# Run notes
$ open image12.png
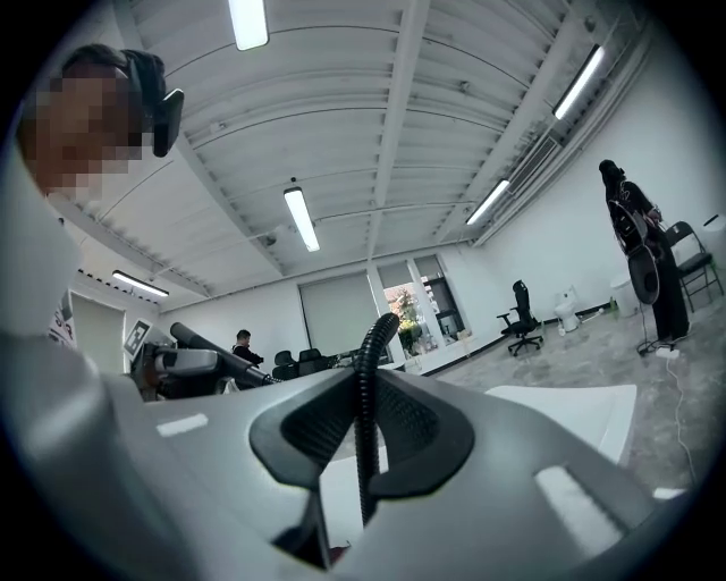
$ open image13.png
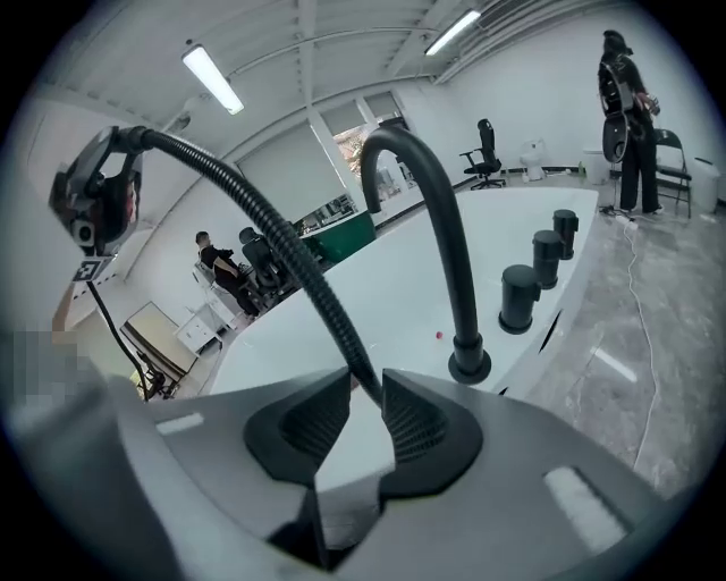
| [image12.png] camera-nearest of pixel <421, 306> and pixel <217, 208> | pixel <217, 208> |
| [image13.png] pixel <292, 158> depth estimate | 2.62 metres |
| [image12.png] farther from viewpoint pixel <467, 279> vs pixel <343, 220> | pixel <467, 279> |
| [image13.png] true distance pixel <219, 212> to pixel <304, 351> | 3.52 metres |
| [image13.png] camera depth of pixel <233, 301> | 2.78 metres |
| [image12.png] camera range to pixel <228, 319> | 3.15 metres |
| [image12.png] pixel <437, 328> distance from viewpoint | 3.53 metres |
